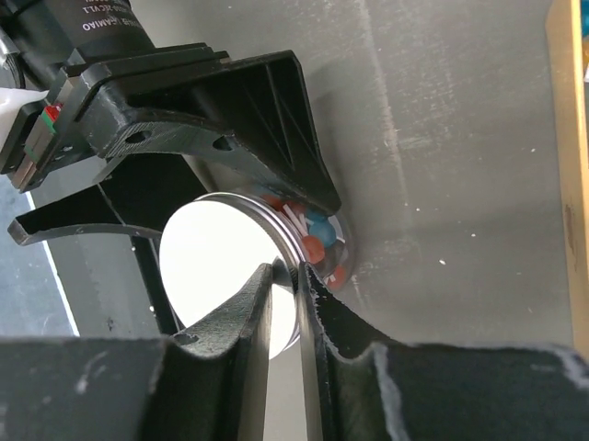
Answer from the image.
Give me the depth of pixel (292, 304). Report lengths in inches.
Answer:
5.8 inches
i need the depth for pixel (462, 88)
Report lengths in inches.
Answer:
6.5 inches
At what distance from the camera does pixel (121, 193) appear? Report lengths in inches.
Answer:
7.5 inches
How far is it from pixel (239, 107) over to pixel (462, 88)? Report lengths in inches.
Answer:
4.1 inches
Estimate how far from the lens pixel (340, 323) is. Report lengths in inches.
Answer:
3.4 inches
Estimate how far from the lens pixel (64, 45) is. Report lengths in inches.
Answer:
5.2 inches
